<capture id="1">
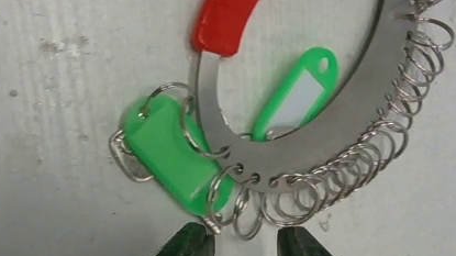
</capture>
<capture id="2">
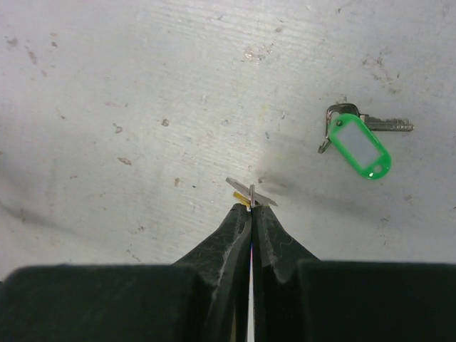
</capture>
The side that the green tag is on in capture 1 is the right.
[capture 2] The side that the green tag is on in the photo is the right.
